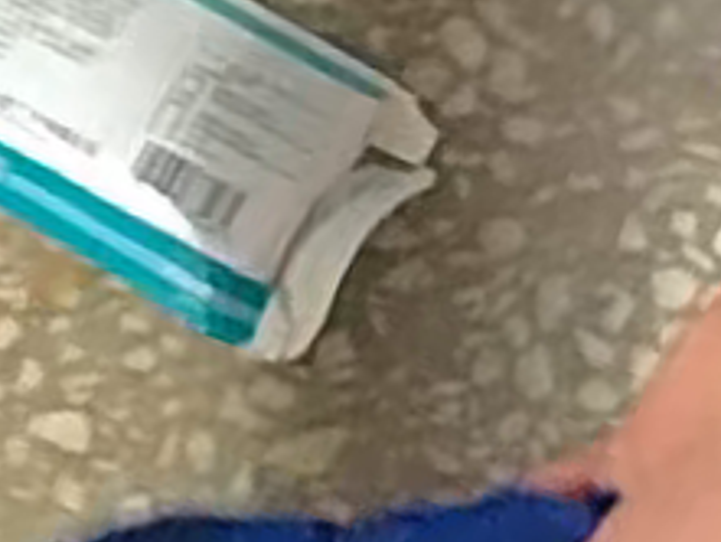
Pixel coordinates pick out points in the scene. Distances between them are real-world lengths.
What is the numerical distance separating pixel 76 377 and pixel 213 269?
45 millimetres

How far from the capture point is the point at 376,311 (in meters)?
0.514

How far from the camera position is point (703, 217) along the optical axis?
517mm

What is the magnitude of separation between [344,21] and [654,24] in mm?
78

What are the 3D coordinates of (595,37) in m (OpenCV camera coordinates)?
(0.059, -0.058, 0.527)

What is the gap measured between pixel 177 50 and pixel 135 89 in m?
0.015

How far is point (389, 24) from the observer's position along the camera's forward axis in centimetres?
52.8

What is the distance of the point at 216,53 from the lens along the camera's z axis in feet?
1.678

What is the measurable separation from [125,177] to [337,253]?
0.053m

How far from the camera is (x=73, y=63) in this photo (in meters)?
0.509

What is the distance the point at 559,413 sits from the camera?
508mm

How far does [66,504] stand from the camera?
1.656ft

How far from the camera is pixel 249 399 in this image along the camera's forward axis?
20.12 inches

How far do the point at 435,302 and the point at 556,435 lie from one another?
44 mm

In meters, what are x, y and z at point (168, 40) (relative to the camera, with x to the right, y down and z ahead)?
(-0.047, -0.056, 0.513)

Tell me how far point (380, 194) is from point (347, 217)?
1.0 centimetres

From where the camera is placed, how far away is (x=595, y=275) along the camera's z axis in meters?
0.514

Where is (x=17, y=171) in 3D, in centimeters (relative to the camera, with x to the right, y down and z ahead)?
(-8.3, -2.4, 51.2)
